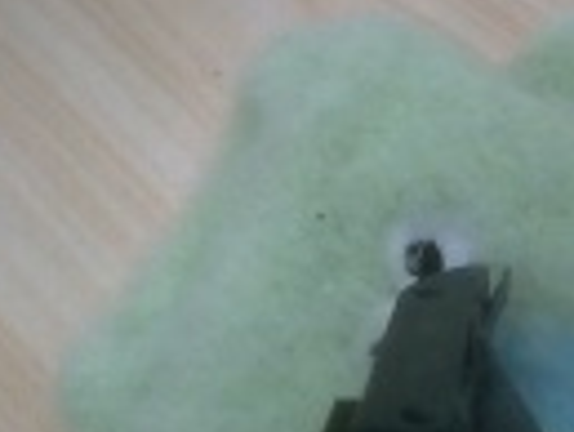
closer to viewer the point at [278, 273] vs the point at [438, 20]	the point at [278, 273]
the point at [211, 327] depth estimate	5 inches
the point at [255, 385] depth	4 inches
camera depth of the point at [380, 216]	5 inches
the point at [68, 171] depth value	6 inches
